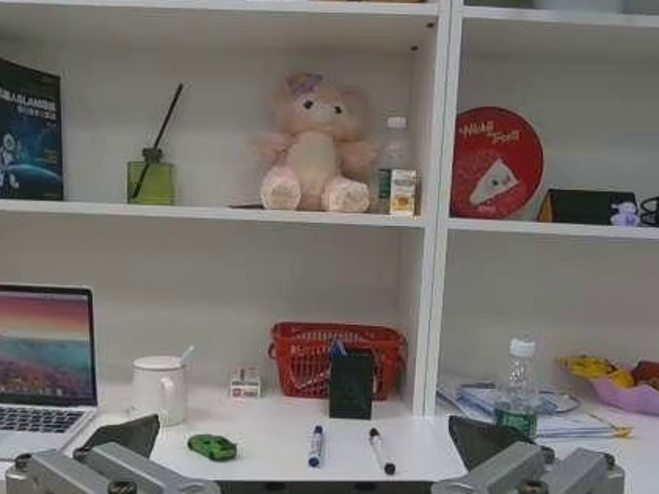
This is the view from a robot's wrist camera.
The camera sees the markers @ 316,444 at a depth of 0.88 meters.
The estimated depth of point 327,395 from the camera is 1.13 meters.
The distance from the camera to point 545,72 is 1.29 meters.
